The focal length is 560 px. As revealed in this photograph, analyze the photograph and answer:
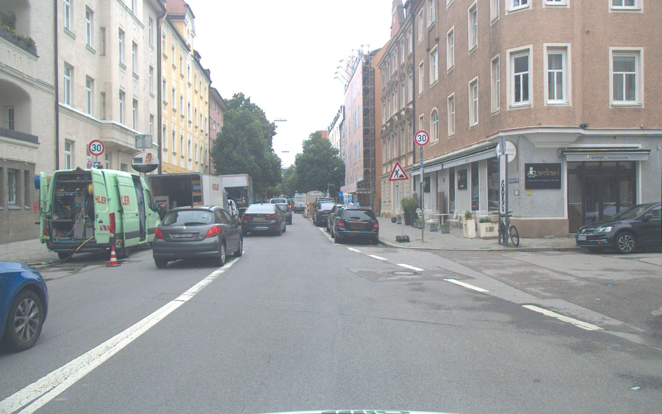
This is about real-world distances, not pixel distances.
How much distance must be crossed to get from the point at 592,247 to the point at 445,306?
10796mm

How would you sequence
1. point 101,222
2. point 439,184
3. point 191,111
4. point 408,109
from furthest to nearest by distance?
point 191,111, point 408,109, point 439,184, point 101,222

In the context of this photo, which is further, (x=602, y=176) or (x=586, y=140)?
(x=602, y=176)

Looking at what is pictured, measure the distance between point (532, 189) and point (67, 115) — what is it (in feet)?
71.0

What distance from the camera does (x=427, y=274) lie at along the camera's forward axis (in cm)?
1206

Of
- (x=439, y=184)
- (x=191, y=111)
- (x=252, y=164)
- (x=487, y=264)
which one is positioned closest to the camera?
(x=487, y=264)

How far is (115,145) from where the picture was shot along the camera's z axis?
3283 cm

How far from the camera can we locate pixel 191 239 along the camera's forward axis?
13271 millimetres

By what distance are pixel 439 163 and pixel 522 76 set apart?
11.4m

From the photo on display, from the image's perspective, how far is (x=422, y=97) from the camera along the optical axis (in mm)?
36645

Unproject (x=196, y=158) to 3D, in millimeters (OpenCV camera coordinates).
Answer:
(-15830, -4813, 63009)

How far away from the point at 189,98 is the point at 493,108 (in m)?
42.8

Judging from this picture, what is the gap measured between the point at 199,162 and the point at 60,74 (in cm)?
3818

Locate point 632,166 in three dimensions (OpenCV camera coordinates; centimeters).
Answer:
(1152, -138, 2165)

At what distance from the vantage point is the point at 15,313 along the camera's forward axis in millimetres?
5745

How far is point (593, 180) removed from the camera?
25705 millimetres

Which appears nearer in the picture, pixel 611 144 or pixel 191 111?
pixel 611 144

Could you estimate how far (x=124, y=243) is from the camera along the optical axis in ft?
53.9

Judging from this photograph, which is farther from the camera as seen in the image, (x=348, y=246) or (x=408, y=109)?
(x=408, y=109)

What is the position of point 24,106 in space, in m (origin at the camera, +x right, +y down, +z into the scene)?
(-13.17, -3.90, 23.53)

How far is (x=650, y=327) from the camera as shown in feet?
23.4

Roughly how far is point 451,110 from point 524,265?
18263 mm

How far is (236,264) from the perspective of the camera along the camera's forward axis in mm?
14377
